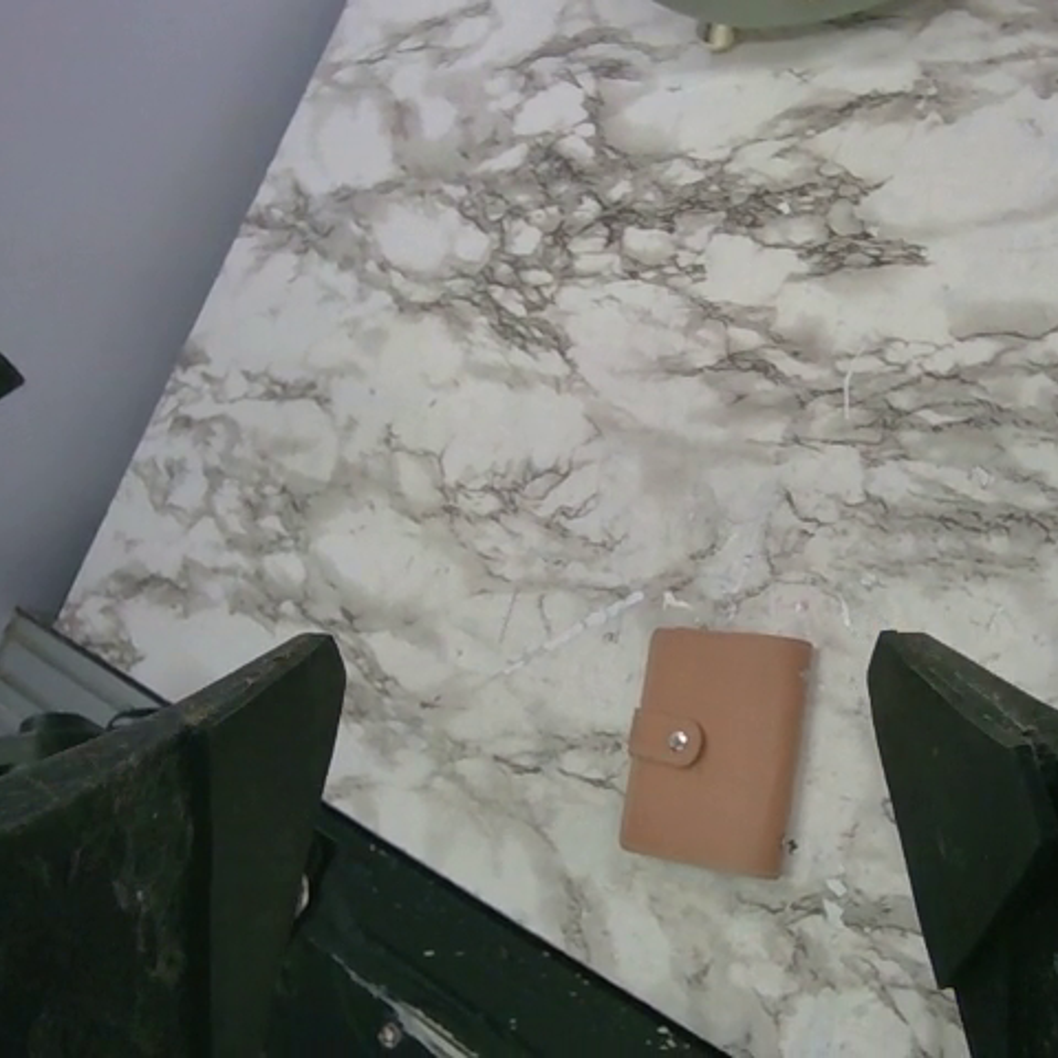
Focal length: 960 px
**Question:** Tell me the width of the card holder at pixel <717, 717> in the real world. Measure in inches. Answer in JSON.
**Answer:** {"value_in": 3.1}

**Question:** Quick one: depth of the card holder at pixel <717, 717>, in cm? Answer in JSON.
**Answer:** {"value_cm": 43.4}

